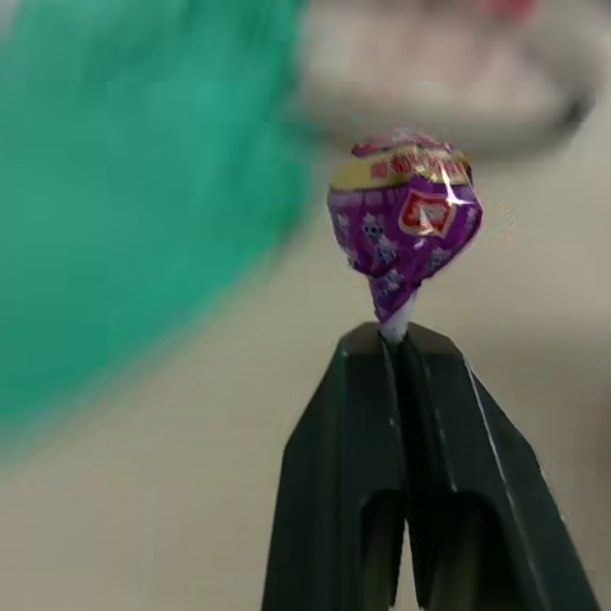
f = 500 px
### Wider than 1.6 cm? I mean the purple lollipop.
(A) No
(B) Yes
B

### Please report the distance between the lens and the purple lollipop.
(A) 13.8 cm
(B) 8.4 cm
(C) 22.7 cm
B

